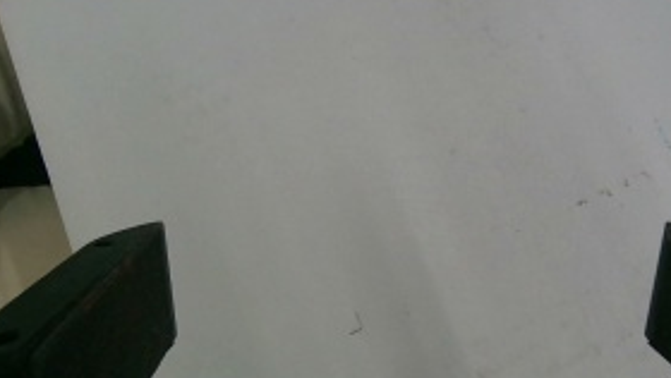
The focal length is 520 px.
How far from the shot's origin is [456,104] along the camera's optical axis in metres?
0.223

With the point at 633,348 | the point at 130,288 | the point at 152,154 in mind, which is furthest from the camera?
the point at 152,154

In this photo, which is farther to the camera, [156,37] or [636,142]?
[156,37]

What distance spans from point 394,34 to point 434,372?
14.4 centimetres

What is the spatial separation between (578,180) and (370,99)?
0.094 meters

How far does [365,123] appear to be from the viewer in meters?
0.224

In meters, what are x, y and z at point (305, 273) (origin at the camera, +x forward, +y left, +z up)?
(0.212, 0.012, -0.035)

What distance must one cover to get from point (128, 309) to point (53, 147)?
0.181 meters

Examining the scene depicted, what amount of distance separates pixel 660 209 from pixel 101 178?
0.236 metres

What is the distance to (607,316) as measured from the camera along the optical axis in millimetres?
201

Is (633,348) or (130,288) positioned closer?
(130,288)

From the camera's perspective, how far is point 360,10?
0.769 ft

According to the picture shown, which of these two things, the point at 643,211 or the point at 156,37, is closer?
the point at 643,211

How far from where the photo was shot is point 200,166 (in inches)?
8.88

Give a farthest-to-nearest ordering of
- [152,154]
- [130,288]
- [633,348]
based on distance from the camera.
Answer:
[152,154]
[633,348]
[130,288]

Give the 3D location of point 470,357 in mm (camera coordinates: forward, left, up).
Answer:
(200, -54, -67)

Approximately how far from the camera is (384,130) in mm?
223

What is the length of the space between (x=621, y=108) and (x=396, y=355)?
0.464 feet

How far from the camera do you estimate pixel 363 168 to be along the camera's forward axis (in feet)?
0.721

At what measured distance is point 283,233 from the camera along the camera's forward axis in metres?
0.216

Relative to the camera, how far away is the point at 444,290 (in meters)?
0.207

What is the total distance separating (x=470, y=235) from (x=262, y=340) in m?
0.095

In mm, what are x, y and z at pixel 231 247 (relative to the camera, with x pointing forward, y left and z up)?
(216, 43, -24)
